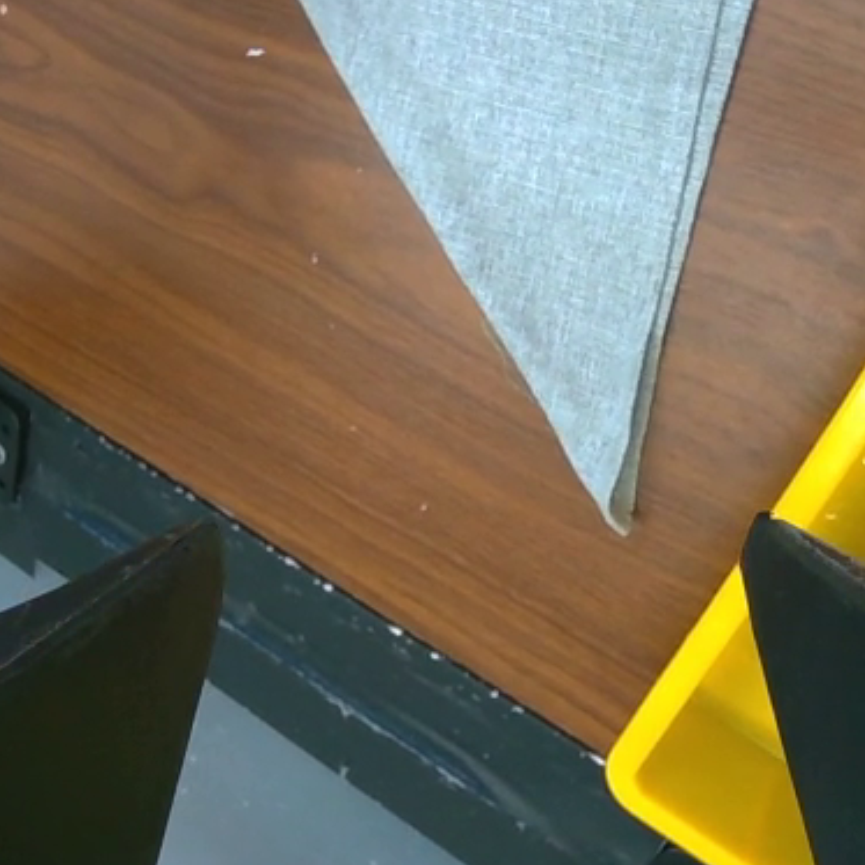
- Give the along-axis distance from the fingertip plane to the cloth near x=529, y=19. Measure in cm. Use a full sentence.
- For the fingertips to be even with the cloth near x=529, y=19, the arm must advance 23.6 cm.
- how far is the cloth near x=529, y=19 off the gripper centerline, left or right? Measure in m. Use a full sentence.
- The off-center distance of the cloth near x=529, y=19 from the gripper centerline is 0.015 m to the right.
